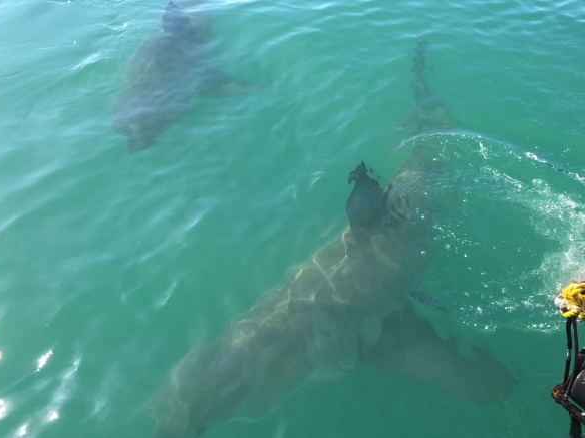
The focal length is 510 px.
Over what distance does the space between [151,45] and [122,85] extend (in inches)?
77.4

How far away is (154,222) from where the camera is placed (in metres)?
9.26

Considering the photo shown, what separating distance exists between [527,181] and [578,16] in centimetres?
726

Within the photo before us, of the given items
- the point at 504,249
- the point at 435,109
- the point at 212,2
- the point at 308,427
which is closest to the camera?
the point at 308,427

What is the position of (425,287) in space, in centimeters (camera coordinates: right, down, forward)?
(209, 107, 786)

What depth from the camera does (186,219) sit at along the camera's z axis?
9256 millimetres

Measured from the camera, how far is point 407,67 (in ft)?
40.3

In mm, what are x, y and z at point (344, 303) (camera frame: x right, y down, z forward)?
(804, 1293, 7752)

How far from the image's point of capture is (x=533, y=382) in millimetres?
6473

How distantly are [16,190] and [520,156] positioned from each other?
980 cm

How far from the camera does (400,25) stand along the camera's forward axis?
1396 centimetres

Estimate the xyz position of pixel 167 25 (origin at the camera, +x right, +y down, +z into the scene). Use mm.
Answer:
(-3743, -5797, 15372)

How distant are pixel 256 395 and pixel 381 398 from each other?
1.67 meters

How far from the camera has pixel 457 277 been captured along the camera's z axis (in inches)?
310

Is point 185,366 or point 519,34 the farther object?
point 519,34

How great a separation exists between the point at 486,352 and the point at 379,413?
1.76 m

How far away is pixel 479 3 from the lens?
1456 cm

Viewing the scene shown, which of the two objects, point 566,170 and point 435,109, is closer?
point 566,170

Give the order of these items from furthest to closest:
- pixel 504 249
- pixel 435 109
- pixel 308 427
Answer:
pixel 435 109 → pixel 504 249 → pixel 308 427

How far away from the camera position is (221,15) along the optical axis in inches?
623

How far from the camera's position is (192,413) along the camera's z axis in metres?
6.64

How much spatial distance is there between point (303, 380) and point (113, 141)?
707 centimetres

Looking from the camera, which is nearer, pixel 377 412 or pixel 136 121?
pixel 377 412
